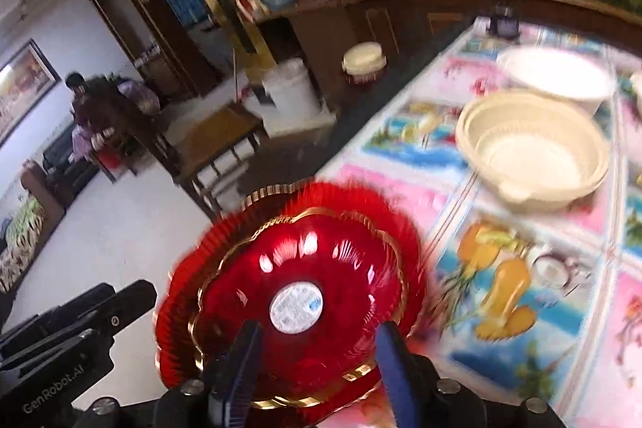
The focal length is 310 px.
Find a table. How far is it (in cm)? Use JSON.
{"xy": [562, 355], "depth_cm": 14.8}
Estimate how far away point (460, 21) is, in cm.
50.6
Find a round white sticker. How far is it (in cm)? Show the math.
Pixel: (296, 307)
Endpoints: (269, 314), (323, 302)
Size in the image = sqrt((323 - 269)^2 + (314 - 302)^2) = 55 px
Actual size ≈ 4.4 cm
Distance from the camera = focal length * actual size / size in the image = 310 * 4.4 / 55 = 24.8 cm
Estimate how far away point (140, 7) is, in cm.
232.5
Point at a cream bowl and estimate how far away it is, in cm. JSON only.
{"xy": [532, 153], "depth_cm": 24.9}
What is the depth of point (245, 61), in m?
2.06
